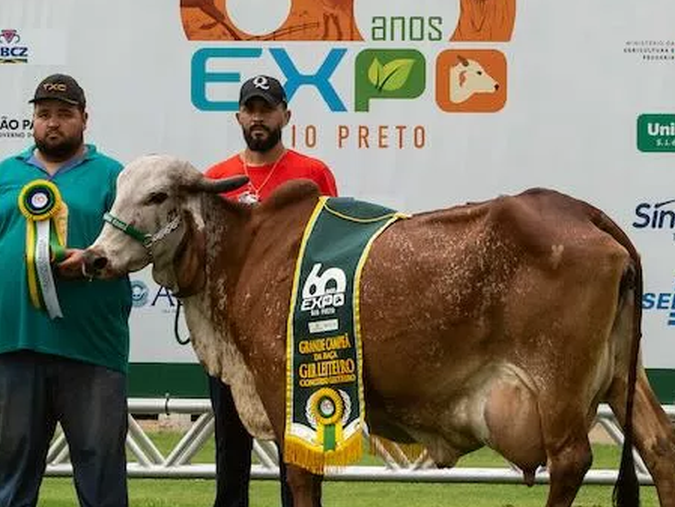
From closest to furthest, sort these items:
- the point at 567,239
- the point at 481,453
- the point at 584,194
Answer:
the point at 567,239
the point at 584,194
the point at 481,453

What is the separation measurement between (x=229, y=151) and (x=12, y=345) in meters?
3.08

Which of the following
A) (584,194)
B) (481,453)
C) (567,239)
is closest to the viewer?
(567,239)

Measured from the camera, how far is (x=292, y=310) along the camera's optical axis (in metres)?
16.4

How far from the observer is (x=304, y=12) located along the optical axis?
19836 mm

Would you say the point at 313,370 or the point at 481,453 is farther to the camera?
the point at 481,453

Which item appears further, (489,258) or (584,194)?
(584,194)

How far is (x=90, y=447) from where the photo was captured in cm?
1728

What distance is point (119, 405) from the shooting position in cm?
1736

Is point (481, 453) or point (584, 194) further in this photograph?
point (481, 453)

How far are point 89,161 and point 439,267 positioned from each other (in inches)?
72.4

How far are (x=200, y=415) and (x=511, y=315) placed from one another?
504 cm

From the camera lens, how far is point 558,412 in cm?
1597

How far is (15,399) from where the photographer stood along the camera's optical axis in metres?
17.3

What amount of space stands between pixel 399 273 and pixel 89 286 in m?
1.52

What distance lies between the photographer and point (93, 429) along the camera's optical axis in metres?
17.2

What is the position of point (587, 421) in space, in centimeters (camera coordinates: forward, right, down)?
(1629, 94, 64)

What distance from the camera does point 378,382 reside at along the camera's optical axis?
16.4m

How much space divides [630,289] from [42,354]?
2467mm

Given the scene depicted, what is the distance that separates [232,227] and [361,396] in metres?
1.10

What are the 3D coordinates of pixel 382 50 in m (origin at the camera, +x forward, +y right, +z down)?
(19.79, 0.21, -0.93)

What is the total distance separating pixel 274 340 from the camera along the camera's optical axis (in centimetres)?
1652

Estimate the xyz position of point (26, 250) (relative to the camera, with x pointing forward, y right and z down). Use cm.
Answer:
(1699, -123, -1)
